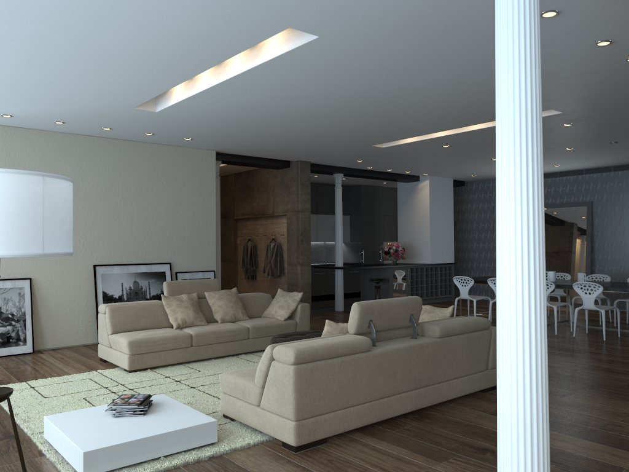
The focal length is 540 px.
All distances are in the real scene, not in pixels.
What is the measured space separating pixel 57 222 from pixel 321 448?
2337mm

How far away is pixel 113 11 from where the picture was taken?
3711mm

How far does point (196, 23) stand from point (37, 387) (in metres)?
3.84

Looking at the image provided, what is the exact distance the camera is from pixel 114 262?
803cm

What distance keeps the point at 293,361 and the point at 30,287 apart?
5132 mm

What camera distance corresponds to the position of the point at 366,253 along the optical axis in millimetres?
14582

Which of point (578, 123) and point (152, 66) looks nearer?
point (152, 66)

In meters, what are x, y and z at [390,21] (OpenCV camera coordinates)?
(0.54, -1.54, 3.91)

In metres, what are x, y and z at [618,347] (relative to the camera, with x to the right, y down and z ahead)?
(4.05, 1.49, 7.27)

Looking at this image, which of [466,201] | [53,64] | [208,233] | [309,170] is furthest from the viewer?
[466,201]

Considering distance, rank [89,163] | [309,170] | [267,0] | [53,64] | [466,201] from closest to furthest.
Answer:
1. [267,0]
2. [53,64]
3. [89,163]
4. [309,170]
5. [466,201]

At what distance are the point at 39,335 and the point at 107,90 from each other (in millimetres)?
3717

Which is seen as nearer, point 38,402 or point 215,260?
point 38,402

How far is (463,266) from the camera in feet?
46.5

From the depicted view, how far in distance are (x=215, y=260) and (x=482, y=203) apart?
7594 millimetres

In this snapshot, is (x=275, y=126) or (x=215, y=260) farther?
(x=215, y=260)

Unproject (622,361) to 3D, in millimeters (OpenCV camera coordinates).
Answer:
(3641, 1478, 6439)

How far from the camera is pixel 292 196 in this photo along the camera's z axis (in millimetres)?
10448

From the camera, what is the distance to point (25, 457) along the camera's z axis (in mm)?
3627

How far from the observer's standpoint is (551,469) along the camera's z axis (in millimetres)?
3367

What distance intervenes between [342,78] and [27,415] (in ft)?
13.3

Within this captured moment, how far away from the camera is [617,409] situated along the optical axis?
457 centimetres

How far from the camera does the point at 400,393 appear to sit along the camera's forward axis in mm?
4337
